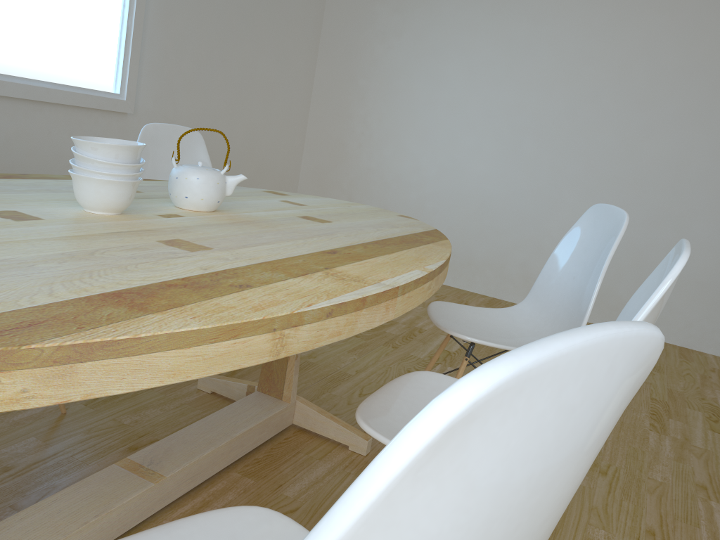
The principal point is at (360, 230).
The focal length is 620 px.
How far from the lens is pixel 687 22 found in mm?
3862

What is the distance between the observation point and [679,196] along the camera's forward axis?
3.94 m

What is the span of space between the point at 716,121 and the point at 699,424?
202 centimetres

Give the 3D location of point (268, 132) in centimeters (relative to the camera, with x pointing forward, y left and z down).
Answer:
(461, 67, -73)

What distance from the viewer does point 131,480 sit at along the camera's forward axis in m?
1.48

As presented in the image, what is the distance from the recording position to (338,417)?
2197 mm

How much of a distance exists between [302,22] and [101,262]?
4.08m

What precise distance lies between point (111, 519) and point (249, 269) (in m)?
0.73

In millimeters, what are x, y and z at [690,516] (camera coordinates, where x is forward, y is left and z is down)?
(1925, -1023, 884)

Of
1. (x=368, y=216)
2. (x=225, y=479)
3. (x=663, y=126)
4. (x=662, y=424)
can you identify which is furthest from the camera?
(x=663, y=126)

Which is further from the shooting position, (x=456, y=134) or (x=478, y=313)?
(x=456, y=134)

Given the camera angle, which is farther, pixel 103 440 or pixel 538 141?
pixel 538 141

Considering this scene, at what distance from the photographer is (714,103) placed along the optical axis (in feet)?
12.6

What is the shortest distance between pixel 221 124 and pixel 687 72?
2.98m

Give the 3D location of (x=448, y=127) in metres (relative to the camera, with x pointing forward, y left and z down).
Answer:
(4.56, -0.65, -0.76)

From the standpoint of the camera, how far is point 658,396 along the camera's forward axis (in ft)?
9.74

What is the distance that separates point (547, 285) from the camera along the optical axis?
208cm

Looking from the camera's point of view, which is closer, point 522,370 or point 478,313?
point 522,370

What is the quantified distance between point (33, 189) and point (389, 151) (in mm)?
3462

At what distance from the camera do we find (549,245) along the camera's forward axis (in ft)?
14.1

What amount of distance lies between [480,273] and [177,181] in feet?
10.8

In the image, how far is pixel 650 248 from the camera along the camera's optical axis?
4035 millimetres

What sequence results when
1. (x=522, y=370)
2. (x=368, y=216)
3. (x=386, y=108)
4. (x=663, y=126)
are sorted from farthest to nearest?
(x=386, y=108), (x=663, y=126), (x=368, y=216), (x=522, y=370)
